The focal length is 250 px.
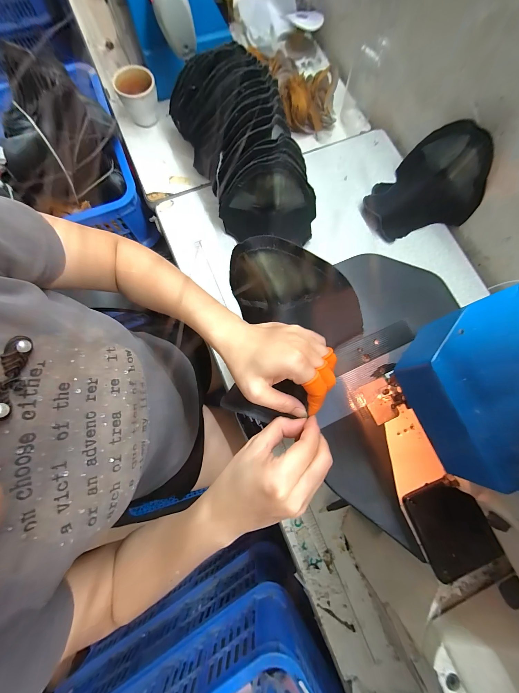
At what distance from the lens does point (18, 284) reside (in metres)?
0.203

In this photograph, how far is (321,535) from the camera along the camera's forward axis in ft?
1.302

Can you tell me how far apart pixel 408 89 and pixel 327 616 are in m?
0.915

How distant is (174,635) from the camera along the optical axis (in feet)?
1.691

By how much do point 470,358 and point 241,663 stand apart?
1.716 feet

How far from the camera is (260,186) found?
1.269 ft

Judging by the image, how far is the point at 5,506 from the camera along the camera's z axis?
17.3cm

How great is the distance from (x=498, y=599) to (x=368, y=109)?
813 mm

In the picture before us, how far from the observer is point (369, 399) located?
266 millimetres

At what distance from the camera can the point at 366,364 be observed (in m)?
0.273

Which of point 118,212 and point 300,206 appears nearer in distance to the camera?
point 300,206

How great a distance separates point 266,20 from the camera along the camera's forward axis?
0.608 metres

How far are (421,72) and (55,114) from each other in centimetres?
69.4

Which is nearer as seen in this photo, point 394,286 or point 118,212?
point 394,286

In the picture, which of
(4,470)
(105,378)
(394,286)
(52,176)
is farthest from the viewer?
(52,176)

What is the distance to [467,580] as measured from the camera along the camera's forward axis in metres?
0.232

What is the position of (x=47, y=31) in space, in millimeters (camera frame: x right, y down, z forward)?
(-776, -1155, 906)

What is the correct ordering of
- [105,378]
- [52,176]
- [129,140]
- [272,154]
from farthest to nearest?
[129,140] > [52,176] > [272,154] > [105,378]

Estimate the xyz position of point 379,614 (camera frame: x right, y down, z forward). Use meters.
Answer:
(0.180, 0.401, 0.370)

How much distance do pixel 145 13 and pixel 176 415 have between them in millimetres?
703

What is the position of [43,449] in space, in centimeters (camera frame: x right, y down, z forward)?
(-17.1, 8.1, 19.6)

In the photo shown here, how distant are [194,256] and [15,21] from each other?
4.237 feet

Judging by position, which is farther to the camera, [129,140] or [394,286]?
[129,140]
